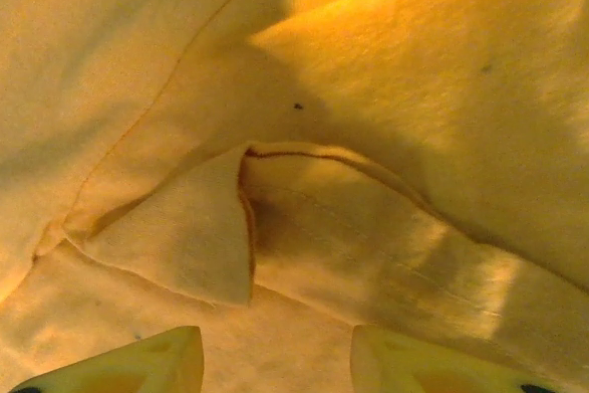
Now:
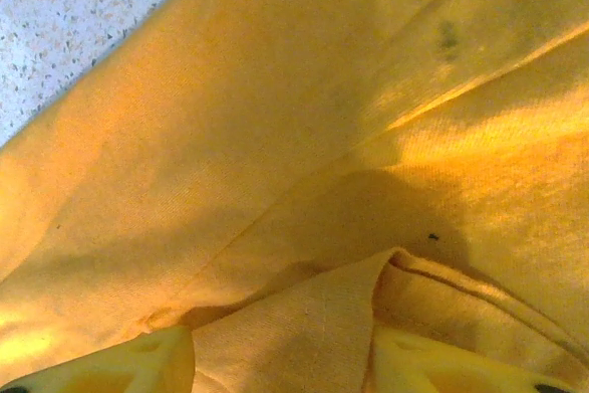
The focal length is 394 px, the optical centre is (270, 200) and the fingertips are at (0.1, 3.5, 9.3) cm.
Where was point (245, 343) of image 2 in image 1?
[147, 238]
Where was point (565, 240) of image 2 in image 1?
[402, 98]
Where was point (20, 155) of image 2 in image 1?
out of view
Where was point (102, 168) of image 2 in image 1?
[13, 77]
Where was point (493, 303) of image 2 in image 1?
[353, 165]
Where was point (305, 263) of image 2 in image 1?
[195, 147]
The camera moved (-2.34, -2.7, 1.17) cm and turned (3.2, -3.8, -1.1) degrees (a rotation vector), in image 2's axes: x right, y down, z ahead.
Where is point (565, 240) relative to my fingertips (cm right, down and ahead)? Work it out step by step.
Same point in image 1: (402, 98)
Lens distortion: small
Corrected for the turn = (402, 98) rotated by (-3.2, 3.8, 1.1) degrees = (432, 122)
Shift in x = 432 - 565 = -133 px
Pixels from centre = 432 - 270 = 162 px
Depth = (focal length * move right - pixels from centre * move ahead) / shift = (394 * (-2.34) - 162 * 1.17) / (-133) = (-921.96 - 189.54) / (-133) = -1111.5 / (-133) = 8.4 cm
Right of the camera = (x - centre x) * depth / focal length = (565 - 270) * 8.4 / 394 = 6.3 cm
Down from the camera = (y - centre y) * depth / focal length = (240 - 200) * 8.4 / 394 = 0.9 cm
From the fingertips = (right, down, depth) - fingertips = (6.3, 0.9, 8.4) - (0.1, 3.5, 9.3) = (6.2, -2.6, -0.9) cm
Between the fingers? no
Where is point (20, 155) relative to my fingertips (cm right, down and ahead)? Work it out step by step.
Same point in image 1: out of view, so can't triangulate
Estimated depth: about 15.2 cm
Right of the camera: about -9.8 cm
Down from the camera: about -1.7 cm
From the fingertips = (right, down, depth) - fingertips = (-9.8, -1.7, 15.2) - (0.1, 3.5, 9.3) = (-9.9, -5.2, 5.9) cm
Between the fingers? no
